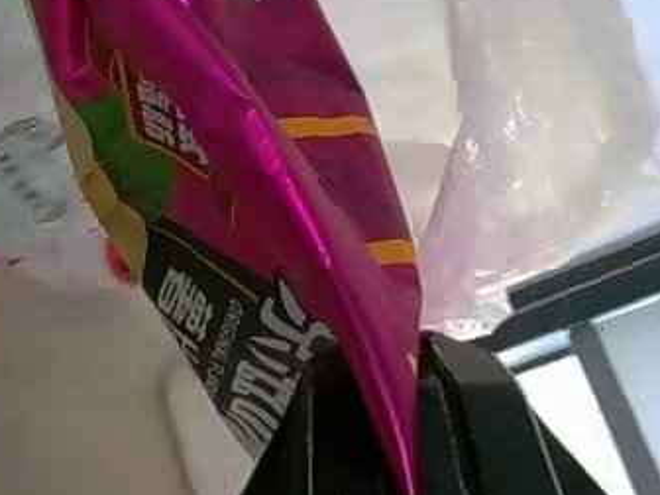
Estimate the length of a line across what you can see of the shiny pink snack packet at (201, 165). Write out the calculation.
Real size ~ 4.9 cm
Endpoints: (90, 203), (368, 111)
Size in the image = sqrt((368 - 90)**2 + (203 - 111)**2) = 293 px
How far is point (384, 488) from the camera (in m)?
0.07
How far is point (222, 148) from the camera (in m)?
0.09
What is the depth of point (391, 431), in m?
0.07
